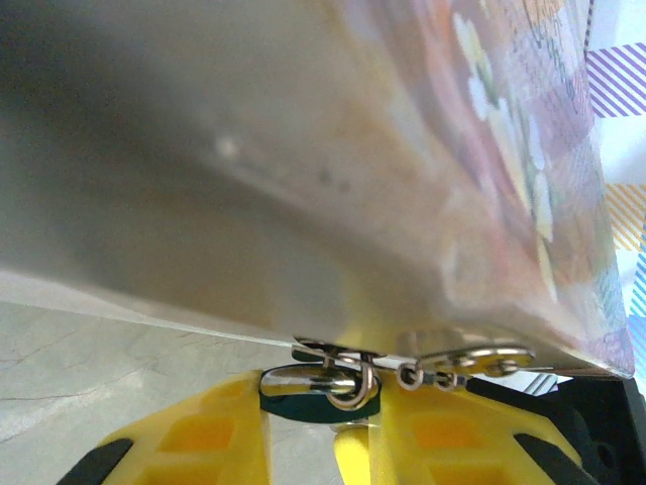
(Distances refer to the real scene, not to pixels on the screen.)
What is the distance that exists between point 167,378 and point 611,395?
16.2cm

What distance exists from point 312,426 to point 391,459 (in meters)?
0.179

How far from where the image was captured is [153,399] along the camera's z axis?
0.510 ft

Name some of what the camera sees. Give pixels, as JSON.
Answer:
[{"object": "short chain", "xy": [424, 379]}]

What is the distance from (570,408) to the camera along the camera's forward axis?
0.121 meters

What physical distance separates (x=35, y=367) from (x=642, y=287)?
26.04 inches

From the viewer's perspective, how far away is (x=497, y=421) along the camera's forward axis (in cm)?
6.7

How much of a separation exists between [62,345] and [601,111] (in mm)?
650

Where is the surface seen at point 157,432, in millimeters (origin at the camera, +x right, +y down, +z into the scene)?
(-26, 31, 65)

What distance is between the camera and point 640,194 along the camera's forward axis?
513 millimetres

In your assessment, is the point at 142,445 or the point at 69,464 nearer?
the point at 142,445

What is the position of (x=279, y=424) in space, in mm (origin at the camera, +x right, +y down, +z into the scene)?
(-20, 95, 206)

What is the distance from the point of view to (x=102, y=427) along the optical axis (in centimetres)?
14.3

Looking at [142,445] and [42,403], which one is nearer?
[142,445]

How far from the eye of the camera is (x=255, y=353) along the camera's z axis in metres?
0.188

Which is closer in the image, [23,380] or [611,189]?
[23,380]

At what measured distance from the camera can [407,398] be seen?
76mm

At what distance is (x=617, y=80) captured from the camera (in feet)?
1.682
